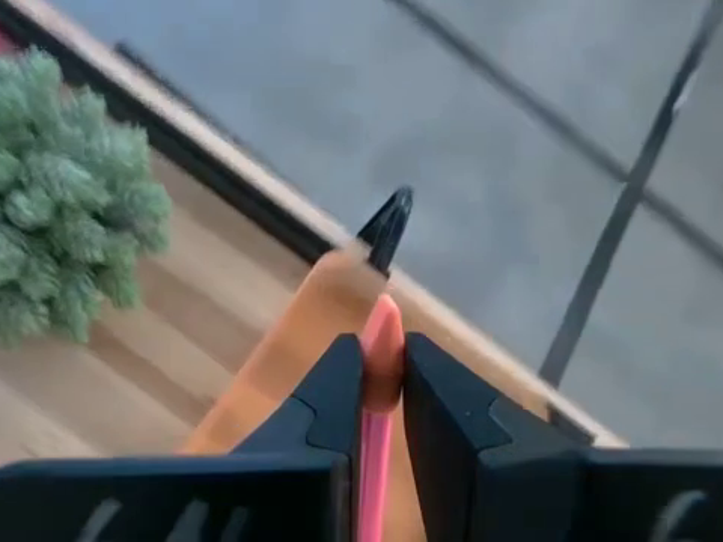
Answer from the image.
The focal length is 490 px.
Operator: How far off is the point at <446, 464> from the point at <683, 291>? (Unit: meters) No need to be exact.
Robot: About 2.00 meters
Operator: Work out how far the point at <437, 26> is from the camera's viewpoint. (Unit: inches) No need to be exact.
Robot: About 69 inches
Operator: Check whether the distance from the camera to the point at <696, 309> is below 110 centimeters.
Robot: No
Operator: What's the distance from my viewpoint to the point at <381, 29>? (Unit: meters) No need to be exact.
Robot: About 1.65 meters
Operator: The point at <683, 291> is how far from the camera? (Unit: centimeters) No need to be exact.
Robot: About 174 centimeters
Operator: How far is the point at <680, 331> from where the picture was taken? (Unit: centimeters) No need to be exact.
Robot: About 168 centimeters
